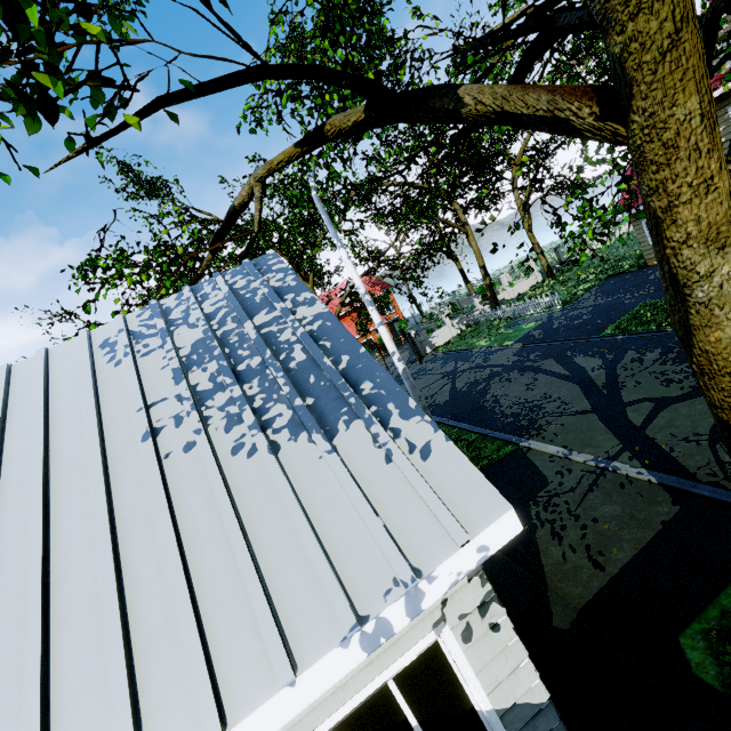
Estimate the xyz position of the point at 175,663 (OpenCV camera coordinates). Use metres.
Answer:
(-1.26, 1.97, 2.42)

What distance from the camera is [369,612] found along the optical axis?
2451 millimetres

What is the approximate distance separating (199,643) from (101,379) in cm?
322

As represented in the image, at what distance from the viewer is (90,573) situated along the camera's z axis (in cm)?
286

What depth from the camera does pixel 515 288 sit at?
3197 cm

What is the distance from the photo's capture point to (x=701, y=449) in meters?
6.95

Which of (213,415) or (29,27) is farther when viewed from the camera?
(213,415)

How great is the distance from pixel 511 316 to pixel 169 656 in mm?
26348

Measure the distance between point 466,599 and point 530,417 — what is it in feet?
30.2

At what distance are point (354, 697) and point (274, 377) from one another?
2847mm

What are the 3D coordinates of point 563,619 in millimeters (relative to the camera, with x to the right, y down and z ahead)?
(2732, 3504, 5039)

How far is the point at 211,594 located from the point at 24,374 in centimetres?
398

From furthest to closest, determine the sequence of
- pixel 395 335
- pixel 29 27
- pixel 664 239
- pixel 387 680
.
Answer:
pixel 395 335 > pixel 387 680 > pixel 664 239 > pixel 29 27

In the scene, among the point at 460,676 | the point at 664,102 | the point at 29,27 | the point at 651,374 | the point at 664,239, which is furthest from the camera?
the point at 651,374

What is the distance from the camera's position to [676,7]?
7.38ft

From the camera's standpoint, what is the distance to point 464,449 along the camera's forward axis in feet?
36.9

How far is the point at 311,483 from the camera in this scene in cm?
310

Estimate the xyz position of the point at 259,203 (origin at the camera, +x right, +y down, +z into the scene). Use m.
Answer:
(-1.85, -2.84, 6.41)

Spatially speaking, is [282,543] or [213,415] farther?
[213,415]

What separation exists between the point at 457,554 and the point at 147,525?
252 cm

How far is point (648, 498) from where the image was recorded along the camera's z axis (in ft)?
21.3

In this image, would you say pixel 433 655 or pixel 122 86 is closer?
pixel 122 86

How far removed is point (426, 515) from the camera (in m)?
2.81
